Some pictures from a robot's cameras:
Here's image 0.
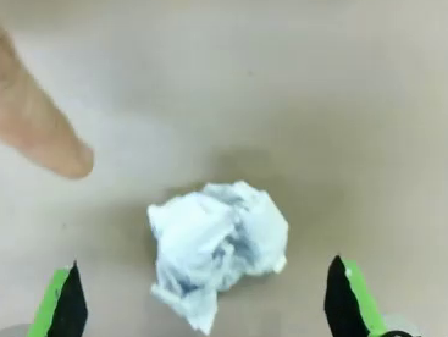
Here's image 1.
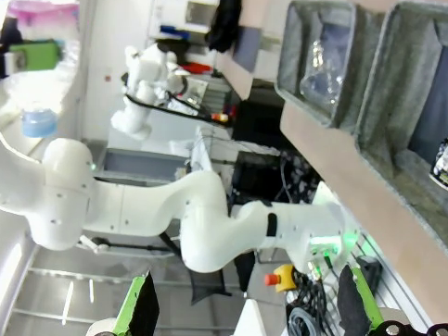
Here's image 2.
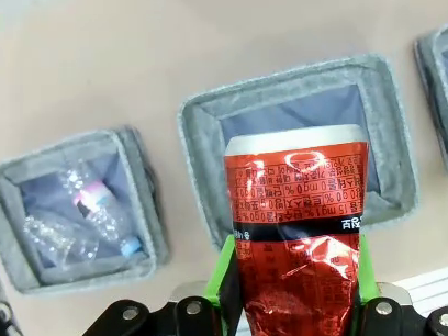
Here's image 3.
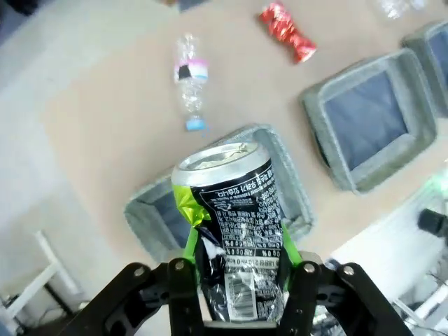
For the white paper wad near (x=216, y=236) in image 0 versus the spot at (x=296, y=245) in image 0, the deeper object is the spot at (x=296, y=245) in image 0.
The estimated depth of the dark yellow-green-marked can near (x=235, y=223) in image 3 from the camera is 119 millimetres.
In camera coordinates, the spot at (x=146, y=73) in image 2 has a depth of 598 millimetres.
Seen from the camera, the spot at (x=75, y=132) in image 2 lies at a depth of 626 millimetres.
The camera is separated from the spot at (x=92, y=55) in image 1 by 4296 millimetres.
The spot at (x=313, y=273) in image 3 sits 98 millimetres from the camera.
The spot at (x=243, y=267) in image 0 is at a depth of 181 millimetres.
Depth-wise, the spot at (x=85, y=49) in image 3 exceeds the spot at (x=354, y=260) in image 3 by 454 millimetres.
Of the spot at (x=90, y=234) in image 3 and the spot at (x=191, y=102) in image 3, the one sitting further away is the spot at (x=90, y=234) in image 3.
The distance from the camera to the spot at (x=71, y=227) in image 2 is 630 millimetres.
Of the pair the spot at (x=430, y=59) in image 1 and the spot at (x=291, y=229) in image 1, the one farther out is the spot at (x=291, y=229) in image 1.
